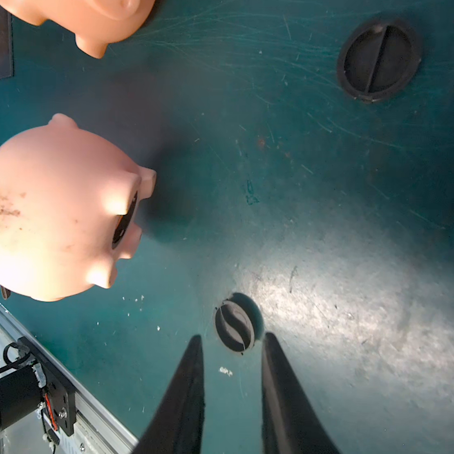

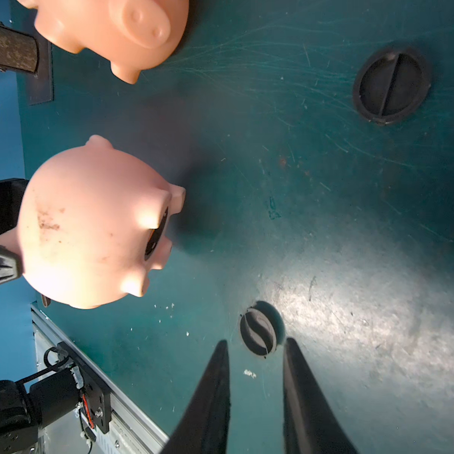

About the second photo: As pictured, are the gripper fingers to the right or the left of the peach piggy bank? right
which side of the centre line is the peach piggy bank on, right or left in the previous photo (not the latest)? left
